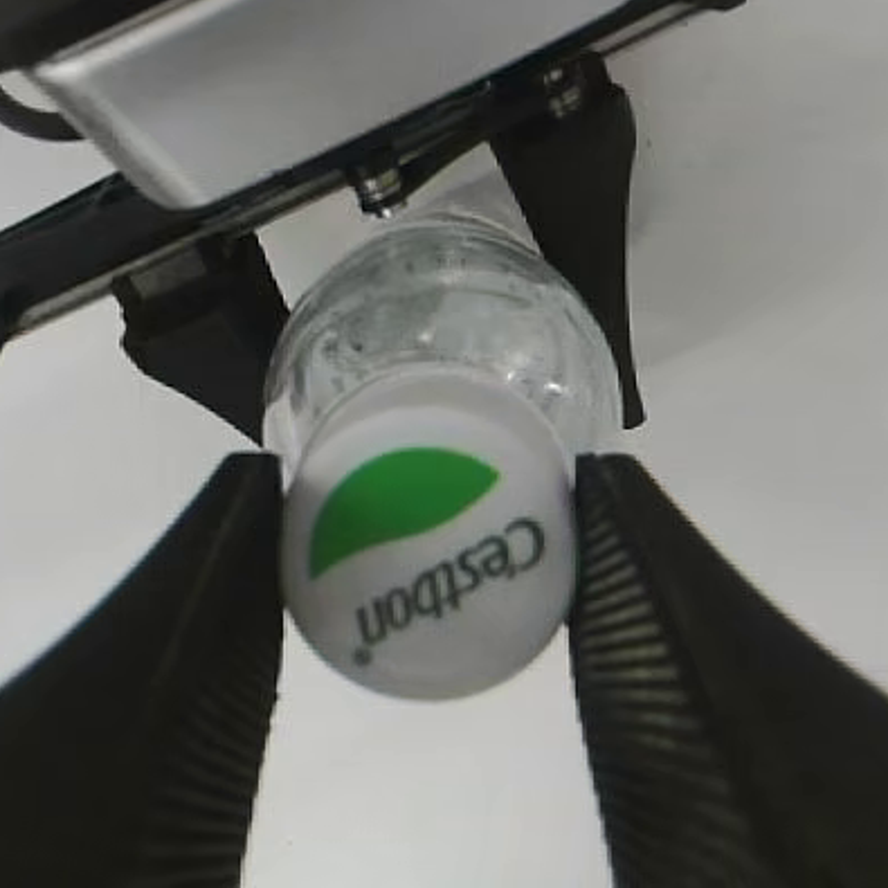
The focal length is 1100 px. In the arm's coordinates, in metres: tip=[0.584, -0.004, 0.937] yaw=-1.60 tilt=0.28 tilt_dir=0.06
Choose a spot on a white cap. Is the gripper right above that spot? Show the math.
White cap: at (426, 572)
Where the gripper would land: (431, 537)
Error right in the image ≈ -0.001 m
Error up in the image ≈ 0.000 m
Image right, in the arm's axes = (cos(yaw), sin(yaw)) = (cos(-1.60), sin(-1.60)) = (-0.029, -1.000)
Image up, in the arm's axes = (-sin(yaw), cos(yaw)) = (1.000, -0.029)
Move = error right * image right + error up * image up = -0.001 * (-0.029, -1.000) + 0.000 * (1.000, -0.029) = (0.000, 0.001) m
Target = tip + move = (0.584, -0.004) + (0.000, 0.001) = (0.584, -0.003) m
Length of the move = sqrt(0.000^2 + 0.001^2) = 0.001 m
Lined up (within 0.02 m)? 0.001 < 0.02, so yes
